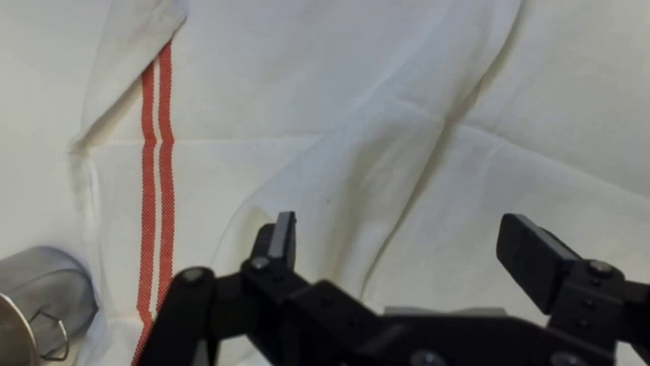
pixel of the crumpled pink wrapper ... Not visible.
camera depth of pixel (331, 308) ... 8.9 centimeters.
